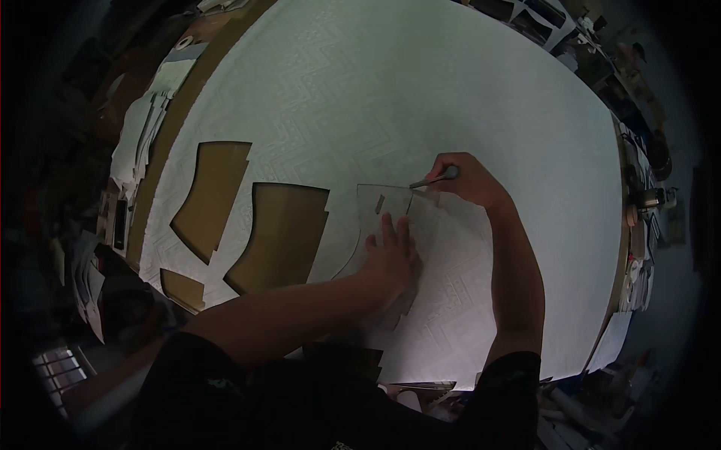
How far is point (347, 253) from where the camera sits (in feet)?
1.372

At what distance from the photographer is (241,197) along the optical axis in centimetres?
43.2

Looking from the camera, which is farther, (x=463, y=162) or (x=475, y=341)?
(x=475, y=341)

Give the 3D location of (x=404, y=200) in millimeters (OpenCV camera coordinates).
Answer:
(90, -36, 427)

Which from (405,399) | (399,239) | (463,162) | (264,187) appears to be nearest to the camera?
(463,162)

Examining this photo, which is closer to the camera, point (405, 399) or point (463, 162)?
point (463, 162)

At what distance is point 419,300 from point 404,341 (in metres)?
0.090

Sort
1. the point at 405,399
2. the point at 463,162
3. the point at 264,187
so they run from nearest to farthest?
the point at 463,162, the point at 264,187, the point at 405,399

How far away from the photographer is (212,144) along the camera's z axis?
44.7 cm

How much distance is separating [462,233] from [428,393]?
1.400m

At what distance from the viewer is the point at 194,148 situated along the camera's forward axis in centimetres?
44.0

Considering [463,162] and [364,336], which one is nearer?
[463,162]

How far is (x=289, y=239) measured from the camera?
42.4 cm

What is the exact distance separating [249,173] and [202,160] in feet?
0.496

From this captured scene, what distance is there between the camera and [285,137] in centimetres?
44.5

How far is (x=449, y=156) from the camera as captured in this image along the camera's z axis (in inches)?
13.45

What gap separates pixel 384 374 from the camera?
400 millimetres

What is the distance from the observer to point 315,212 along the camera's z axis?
0.428 m

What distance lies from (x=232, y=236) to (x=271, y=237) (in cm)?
9.1

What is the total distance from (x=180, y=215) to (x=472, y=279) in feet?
2.198

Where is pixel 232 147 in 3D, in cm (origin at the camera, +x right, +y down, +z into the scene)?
(-27.9, -16.2, 44.4)

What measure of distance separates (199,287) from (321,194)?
1.151 feet

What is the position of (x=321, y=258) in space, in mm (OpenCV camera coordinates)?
(-66, 72, 418)
